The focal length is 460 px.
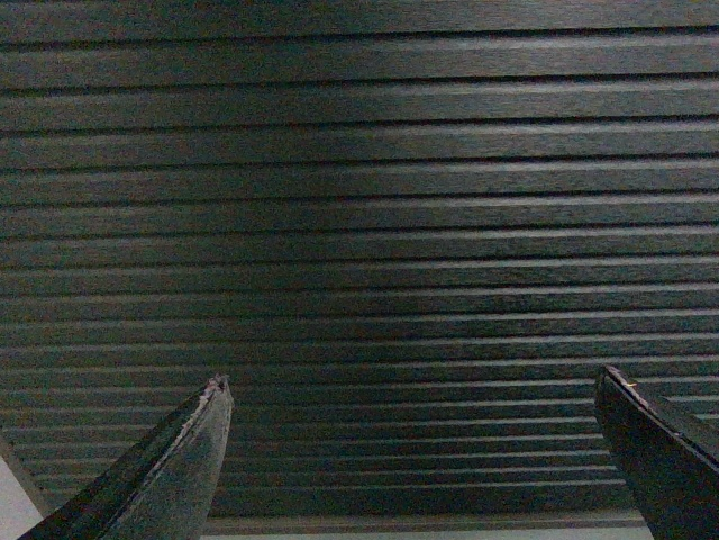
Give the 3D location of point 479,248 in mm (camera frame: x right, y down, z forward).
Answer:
(72, -20, 297)

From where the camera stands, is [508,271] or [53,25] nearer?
[53,25]

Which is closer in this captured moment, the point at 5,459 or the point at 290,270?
the point at 290,270

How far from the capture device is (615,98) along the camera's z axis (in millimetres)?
250

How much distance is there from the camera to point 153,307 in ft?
1.058

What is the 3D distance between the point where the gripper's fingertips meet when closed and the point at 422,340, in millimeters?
240

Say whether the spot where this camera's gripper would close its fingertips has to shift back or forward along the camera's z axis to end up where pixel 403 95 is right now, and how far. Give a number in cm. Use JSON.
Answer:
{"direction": "forward", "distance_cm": 14.9}

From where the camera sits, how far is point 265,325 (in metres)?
0.328

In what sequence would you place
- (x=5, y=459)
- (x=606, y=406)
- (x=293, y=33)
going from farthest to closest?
(x=5, y=459) > (x=293, y=33) > (x=606, y=406)

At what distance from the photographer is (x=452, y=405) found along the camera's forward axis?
37.0 cm

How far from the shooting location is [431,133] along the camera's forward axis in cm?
25.9

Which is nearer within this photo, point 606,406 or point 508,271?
point 606,406

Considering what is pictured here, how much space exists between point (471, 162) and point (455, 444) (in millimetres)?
248

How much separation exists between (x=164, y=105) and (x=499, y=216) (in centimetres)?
20.8

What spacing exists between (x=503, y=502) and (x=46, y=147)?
464 millimetres

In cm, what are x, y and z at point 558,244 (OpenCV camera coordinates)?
(12.5, -2.3, 29.7)

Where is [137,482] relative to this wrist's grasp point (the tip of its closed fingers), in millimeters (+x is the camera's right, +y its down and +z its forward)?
(-45, 9, -30)

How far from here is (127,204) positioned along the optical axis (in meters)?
0.283

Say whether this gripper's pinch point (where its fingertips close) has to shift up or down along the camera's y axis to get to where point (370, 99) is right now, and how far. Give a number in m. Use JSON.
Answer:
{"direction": "up", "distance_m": 0.122}

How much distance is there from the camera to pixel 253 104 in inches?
9.88

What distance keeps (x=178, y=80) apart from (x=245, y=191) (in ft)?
0.227

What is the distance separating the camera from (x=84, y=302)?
323mm

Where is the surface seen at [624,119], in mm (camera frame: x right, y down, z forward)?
(146, -92, 258)

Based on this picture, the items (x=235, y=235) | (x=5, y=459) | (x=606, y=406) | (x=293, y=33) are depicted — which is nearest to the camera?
(x=606, y=406)

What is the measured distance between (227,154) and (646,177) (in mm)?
253

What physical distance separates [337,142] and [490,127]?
0.289ft

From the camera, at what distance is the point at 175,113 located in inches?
10.00
